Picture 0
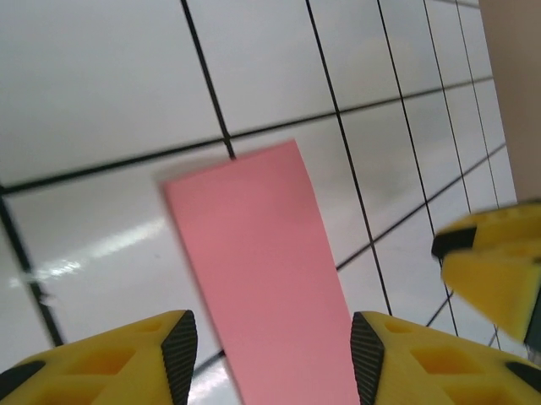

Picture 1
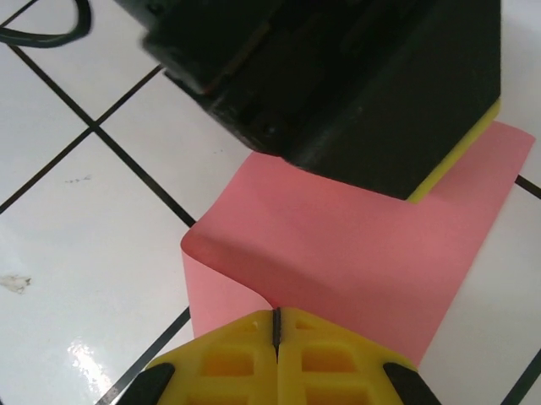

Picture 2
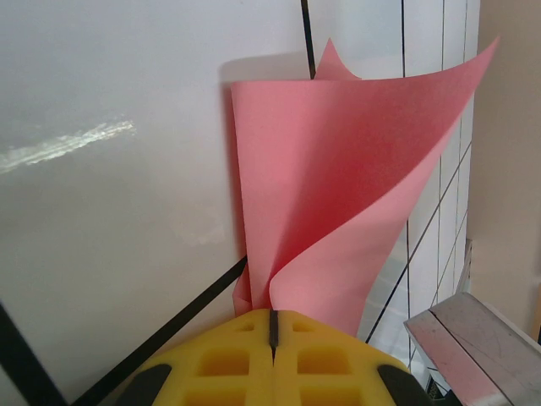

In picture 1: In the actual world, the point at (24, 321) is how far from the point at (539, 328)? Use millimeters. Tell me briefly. The distance is about 195 millimeters.
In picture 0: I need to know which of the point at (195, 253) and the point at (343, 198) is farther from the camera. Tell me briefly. The point at (343, 198), I'd say.
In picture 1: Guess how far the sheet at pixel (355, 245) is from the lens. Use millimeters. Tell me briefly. 129 millimeters.
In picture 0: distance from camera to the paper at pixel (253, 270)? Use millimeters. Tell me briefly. About 180 millimeters.
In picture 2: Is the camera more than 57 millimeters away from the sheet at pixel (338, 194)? yes
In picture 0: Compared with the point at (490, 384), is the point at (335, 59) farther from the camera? yes
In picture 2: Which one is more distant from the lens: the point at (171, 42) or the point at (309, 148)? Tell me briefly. The point at (309, 148).
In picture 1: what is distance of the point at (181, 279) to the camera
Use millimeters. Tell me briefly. It's roughly 133 millimeters from the lens.
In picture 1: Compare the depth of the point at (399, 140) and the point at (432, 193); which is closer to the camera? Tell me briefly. It looks like the point at (399, 140) is nearer.
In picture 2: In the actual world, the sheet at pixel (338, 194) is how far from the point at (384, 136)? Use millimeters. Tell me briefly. Around 23 millimeters, point to point.
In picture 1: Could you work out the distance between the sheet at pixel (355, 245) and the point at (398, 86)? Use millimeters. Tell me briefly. I'd say 72 millimeters.
